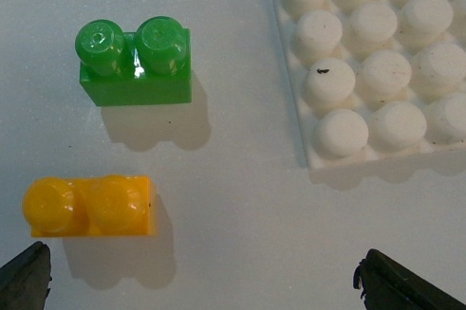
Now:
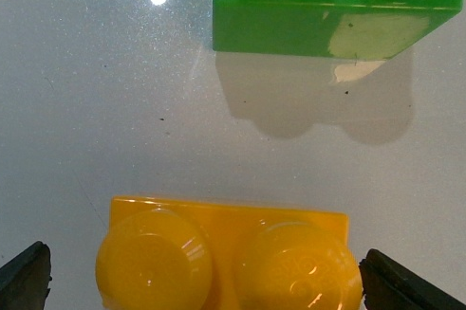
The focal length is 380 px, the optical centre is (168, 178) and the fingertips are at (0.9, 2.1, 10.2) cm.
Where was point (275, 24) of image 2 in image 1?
[116, 89]
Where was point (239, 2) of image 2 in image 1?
[92, 82]
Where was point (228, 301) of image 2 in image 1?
[92, 225]
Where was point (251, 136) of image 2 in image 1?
[124, 152]
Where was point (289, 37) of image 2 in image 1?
[129, 95]
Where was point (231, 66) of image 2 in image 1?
[108, 114]
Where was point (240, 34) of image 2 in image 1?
[102, 97]
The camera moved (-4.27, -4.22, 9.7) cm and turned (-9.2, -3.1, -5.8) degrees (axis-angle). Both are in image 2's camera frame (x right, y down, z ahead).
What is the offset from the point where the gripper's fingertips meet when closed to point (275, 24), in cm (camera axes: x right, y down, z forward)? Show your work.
Match in image 1: (116, 89)
Lens distortion: small
Without the rotation = (116, 89) rotated by (9.2, 3.1, 5.8) degrees = (147, 18)
Disparity in x = 147 - 275 = -128 px
Pixels from centre = 147 - 168 = -21 px
Depth = (focal length * move right - pixels from centre * move ahead) / disparity = (380 * (-4.27) - (-21) * 9.7) / (-128) = (-1622.6 - (-203.7)) / (-128) = -1418.9 / (-128) = 11.1 cm
Right of the camera = (x - centre x) * depth / focal length = (275 - 168) * 11.1 / 380 = 3.1 cm
Down from the camera = (y - centre y) * depth / focal length = (24 - 178) * 11.1 / 380 = -4.5 cm
From the fingertips = (right, down, depth) - fingertips = (3.1, -4.5, 11.1) - (0.9, 2.1, 10.2) = (2.2, -6.6, 0.9) cm
Would the fingertips close on that exact spot? no
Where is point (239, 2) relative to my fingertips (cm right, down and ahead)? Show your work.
Match in image 1: (92, 82)
Lens distortion: small
Without the rotation = (92, 82) rotated by (9.2, 3.1, 5.8) degrees = (123, 8)
Disparity in x = 123 - 239 = -116 px
Pixels from centre = 123 - 168 = -45 px
Depth = (focal length * move right - pixels from centre * move ahead) / disparity = (380 * (-4.27) - (-45) * 9.7) / (-116) = (-1622.6 - (-436.5)) / (-116) = -1186.1 / (-116) = 10.2 cm
Right of the camera = (x - centre x) * depth / focal length = (239 - 168) * 10.2 / 380 = 1.9 cm
Down from the camera = (y - centre y) * depth / focal length = (2 - 178) * 10.2 / 380 = -4.7 cm
From the fingertips = (right, down, depth) - fingertips = (1.9, -4.7, 10.2) - (0.9, 2.1, 10.2) = (1.0, -6.8, 0.0) cm
Would the fingertips close on that exact spot? no
